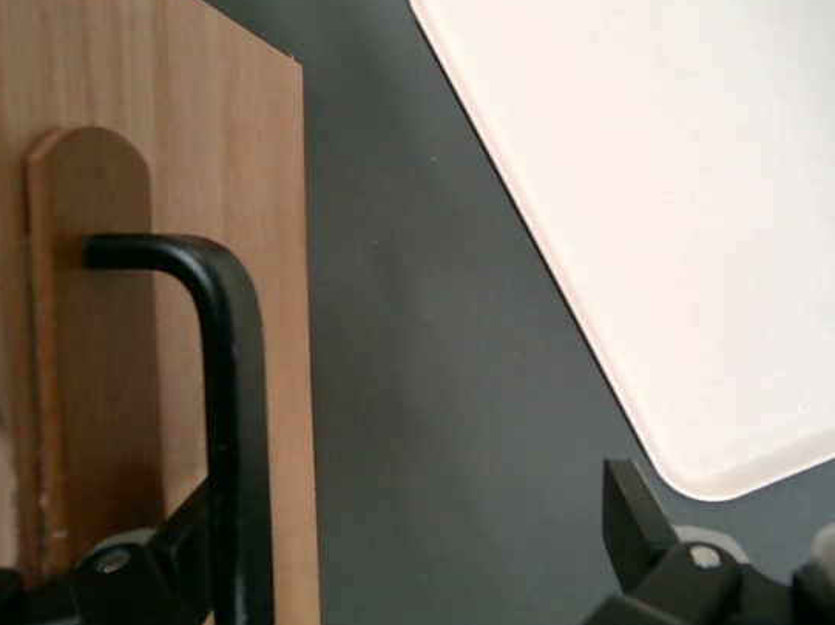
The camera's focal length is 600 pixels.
Prompt: Would the gripper have to move left or right to meet the handle at (216, 281)?
Response: Left, I think.

Prompt: Which one, up or down in the camera frame, makes the tool point straight at the handle at (216, 281)?
Response: Needs to go up.

Prompt: Camera distance of the handle at (216, 281)?
Response: Maybe 4.6 inches.

